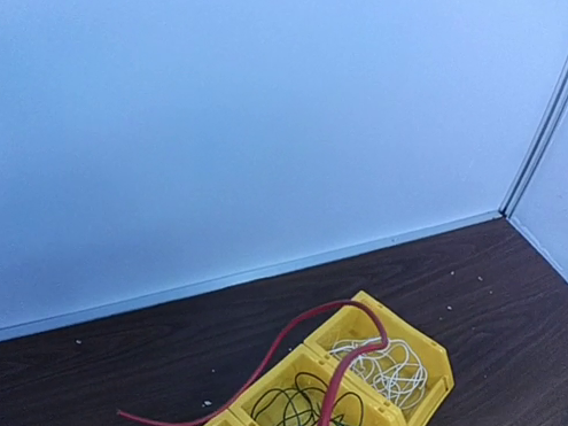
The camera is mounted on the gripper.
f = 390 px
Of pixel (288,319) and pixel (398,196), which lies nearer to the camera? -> pixel (288,319)
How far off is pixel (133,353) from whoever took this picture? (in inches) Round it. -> 19 in
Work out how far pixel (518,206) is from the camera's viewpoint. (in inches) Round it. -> 33 in
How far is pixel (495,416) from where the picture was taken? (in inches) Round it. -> 17 in
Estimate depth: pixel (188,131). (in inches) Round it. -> 18 in
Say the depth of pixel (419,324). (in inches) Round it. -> 22 in
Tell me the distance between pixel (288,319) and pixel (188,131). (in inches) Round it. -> 12 in
